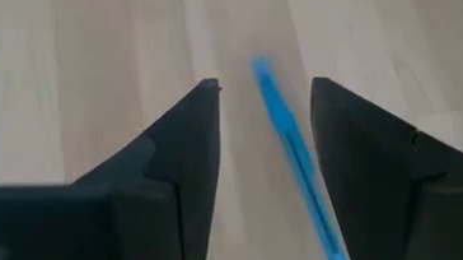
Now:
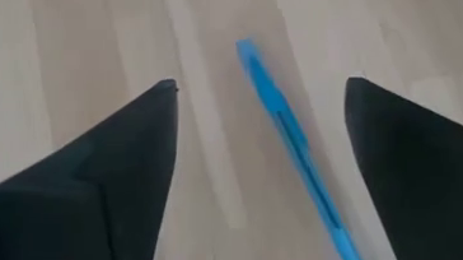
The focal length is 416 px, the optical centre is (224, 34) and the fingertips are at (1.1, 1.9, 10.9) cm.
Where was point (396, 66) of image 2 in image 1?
[405, 99]
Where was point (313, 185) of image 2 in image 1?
[316, 209]
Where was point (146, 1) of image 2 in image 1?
[165, 10]
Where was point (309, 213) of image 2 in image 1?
[308, 236]
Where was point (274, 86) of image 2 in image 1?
[284, 106]
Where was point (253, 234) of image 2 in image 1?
[252, 251]
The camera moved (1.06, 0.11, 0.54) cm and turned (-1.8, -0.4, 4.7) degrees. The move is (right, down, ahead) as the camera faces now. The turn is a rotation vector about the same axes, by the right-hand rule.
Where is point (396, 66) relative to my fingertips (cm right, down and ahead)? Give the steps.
In image 1: (405, 99)
Lens distortion: small
Corrected for the turn = (405, 99) rotated by (1.8, 0.4, -4.7) degrees = (412, 71)
Disparity in x = 412 − 396 = 16 px
Pixels from centre = 412 − 224 = 188 px
Depth = (focal length × move right − pixels from centre × move ahead) / disparity = (416 × 1.06 − 188 × 0.54) / 16 = (440.96 − 101.52) / 16 = 339.44 / 16 = 21.2 cm
Right of the camera = (x − centre x) × depth / focal length = (396 − 224) × 21.2 / 416 = 8.8 cm
Down from the camera = (y − centre y) × depth / focal length = (66 − 34) × 21.2 / 416 = 1.6 cm
Offset = (right, down, depth) − fingertips = (8.8, 1.6, 21.2) − (1.1, 1.9, 10.9) = (7.7, -0.3, 10.3) cm
If I closed now, would that point be between the fingertips? no
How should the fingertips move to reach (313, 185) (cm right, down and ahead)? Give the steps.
In image 1: (316, 209)
Lens distortion: small
Corrected for the turn = (316, 209) rotated by (1.8, 0.4, -4.7) degrees = (331, 186)
Disparity in x = 331 − 313 = 18 px
Pixels from centre = 331 − 224 = 107 px
Depth = (focal length × move right − pixels from centre × move ahead) / disparity = (416 × 1.06 − 107 × 0.54) / 18 = (440.96 − 57.78) / 18 = 383.18 / 18 = 21.3 cm
Right of the camera = (x − centre x) × depth / focal length = (313 − 224) × 21.3 / 416 = 4.6 cm
Down from the camera = (y − centre y) × depth / focal length = (185 − 34) × 21.3 / 416 = 7.7 cm
Offset = (right, down, depth) − fingertips = (4.6, 7.7, 21.3) − (1.1, 1.9, 10.9) = (3.5, 5.8, 10.4) cm
If I closed now, would that point be between the fingertips? no
